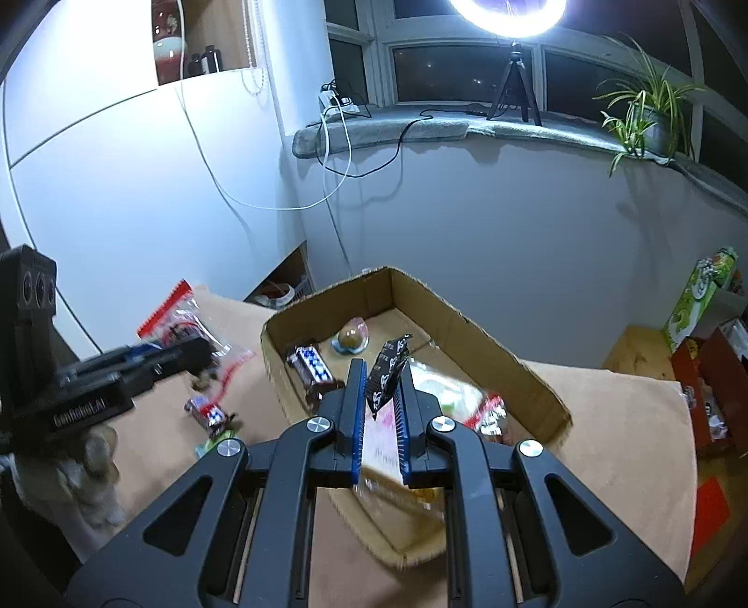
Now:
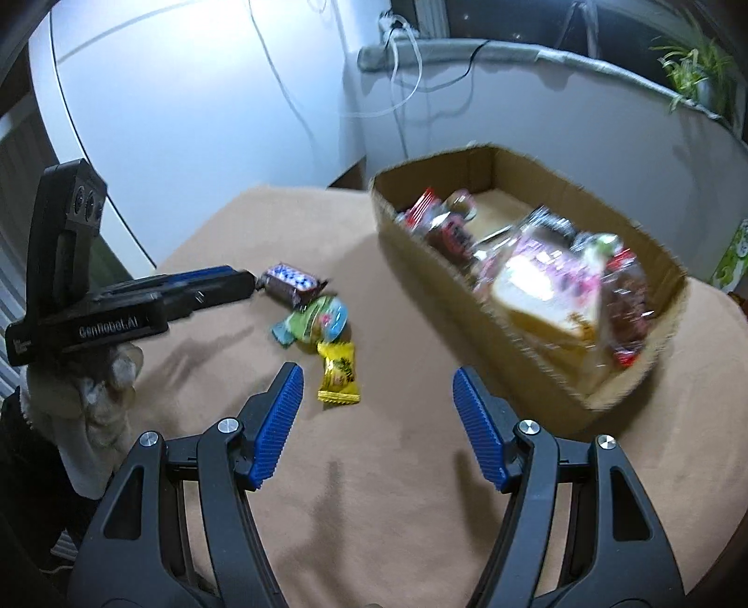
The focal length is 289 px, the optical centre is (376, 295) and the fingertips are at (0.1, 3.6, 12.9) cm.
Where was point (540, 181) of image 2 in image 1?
[431, 308]
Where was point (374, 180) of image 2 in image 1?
[266, 325]
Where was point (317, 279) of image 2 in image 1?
[225, 413]
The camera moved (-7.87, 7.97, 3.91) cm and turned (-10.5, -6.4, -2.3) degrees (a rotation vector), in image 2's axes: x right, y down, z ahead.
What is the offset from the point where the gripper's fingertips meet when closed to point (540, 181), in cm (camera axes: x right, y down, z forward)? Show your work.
In image 1: (431, 308)
Lens distortion: too large to triangulate
Depth ≈ 24.5 cm
Right of the camera ≈ 16.8 cm
Down from the camera ≈ -11.7 cm
From the fingertips = (right, down, depth) - fingertips = (16.8, -11.7, 24.5) - (0.1, 3.6, 12.9) = (16.7, -15.3, 11.6) cm
Between the fingers? no
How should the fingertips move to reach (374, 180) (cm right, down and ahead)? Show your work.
In image 1: (266, 325)
Lens distortion: too large to triangulate
Depth ≈ 25.2 cm
Right of the camera ≈ -0.2 cm
Down from the camera ≈ -10.6 cm
From the fingertips = (right, down, depth) - fingertips = (-0.2, -10.6, 25.2) - (0.1, 3.6, 12.9) = (-0.3, -14.2, 12.3) cm
Between the fingers? no
